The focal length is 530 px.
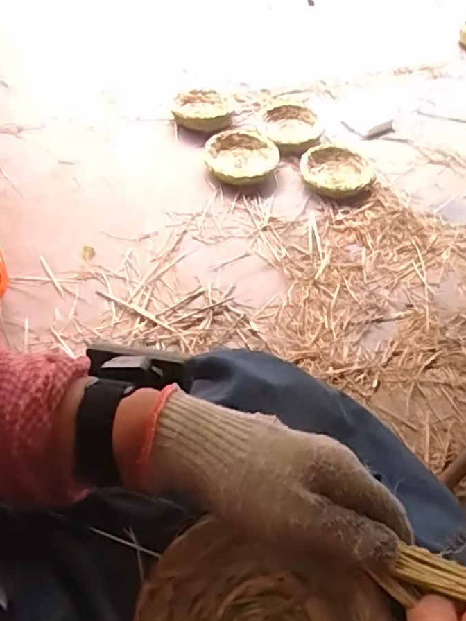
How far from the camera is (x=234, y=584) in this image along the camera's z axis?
1.009 ft

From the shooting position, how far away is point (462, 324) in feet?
3.552

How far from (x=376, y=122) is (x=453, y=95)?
0.367m

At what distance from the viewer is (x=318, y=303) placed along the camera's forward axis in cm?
111.8

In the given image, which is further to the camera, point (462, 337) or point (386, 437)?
point (462, 337)

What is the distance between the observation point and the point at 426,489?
365 millimetres

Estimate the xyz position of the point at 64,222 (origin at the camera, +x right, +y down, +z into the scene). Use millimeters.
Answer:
(-380, -199, 1216)

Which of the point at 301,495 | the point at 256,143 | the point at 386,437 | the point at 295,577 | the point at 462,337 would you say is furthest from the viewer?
the point at 256,143

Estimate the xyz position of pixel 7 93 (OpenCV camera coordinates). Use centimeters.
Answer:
(-68.7, -66.3, 166.6)

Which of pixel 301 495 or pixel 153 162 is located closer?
pixel 301 495

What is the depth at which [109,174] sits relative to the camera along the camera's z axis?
1348 millimetres

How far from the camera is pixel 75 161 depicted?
1389 mm

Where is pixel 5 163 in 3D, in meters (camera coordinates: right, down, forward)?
(-0.555, -0.359, 1.325)

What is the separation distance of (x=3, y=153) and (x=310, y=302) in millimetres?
898

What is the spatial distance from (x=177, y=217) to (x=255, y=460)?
3.418ft

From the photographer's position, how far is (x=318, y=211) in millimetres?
1305

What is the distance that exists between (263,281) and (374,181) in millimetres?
444

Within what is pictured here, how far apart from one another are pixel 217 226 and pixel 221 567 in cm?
100.9

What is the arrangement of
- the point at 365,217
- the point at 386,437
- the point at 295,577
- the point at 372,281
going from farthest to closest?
the point at 365,217, the point at 372,281, the point at 386,437, the point at 295,577

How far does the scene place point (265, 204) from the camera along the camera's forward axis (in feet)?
4.372

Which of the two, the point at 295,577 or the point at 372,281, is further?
the point at 372,281

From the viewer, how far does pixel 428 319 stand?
3.590 ft

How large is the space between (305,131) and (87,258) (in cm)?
72.6
